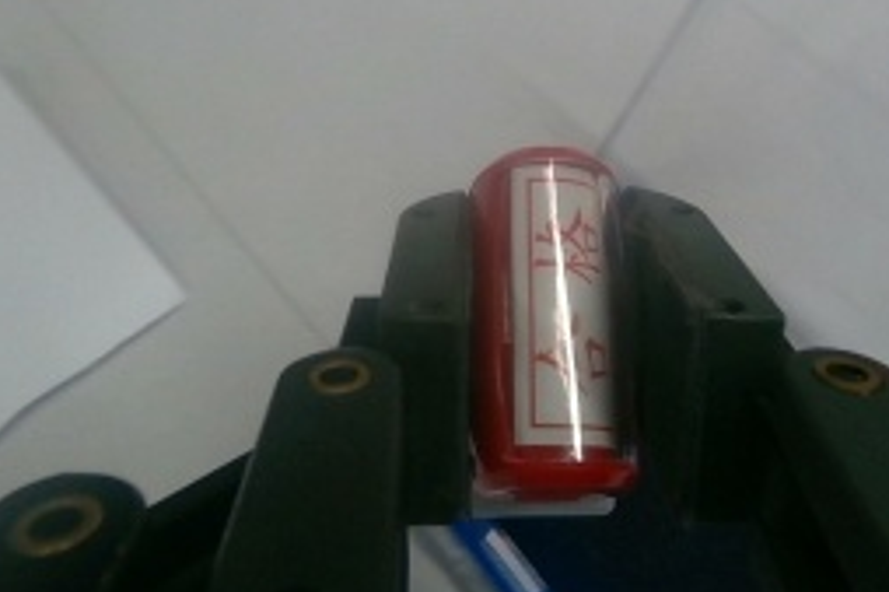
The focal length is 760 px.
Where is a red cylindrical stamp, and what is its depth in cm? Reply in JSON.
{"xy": [547, 362], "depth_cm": 8.6}
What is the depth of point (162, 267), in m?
0.192
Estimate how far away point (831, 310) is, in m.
0.196
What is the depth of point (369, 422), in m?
0.064
